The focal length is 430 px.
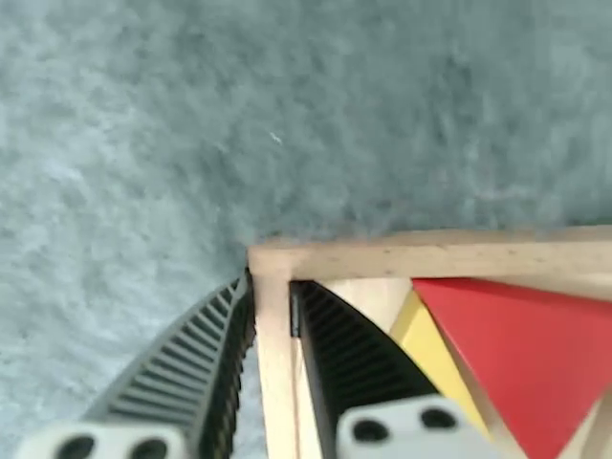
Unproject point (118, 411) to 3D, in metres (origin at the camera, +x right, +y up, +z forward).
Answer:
(-0.034, -0.032, 0.078)

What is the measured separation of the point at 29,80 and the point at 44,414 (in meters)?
0.11

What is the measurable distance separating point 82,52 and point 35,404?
0.11 m

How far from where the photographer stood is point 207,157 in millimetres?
104

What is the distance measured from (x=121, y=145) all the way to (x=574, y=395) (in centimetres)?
14.6

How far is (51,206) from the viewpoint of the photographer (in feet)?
0.36

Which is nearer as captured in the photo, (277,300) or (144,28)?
(144,28)

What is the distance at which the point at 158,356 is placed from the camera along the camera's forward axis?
0.09 m

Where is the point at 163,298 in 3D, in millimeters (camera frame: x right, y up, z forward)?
(-40, -19, 121)

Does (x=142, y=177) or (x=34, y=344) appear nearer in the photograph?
(x=142, y=177)

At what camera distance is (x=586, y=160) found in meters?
0.11

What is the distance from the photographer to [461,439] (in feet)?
0.23

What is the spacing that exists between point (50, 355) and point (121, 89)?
8.3 centimetres

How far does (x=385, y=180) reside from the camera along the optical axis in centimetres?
10.8

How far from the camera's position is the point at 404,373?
0.09 metres

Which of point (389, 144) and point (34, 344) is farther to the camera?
point (34, 344)

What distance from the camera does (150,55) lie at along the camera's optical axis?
94mm

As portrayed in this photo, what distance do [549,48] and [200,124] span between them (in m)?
0.08

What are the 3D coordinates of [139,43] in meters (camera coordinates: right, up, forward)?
(-0.035, 0.040, 0.093)

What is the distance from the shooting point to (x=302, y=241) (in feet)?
0.38

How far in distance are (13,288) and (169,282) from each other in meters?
0.04
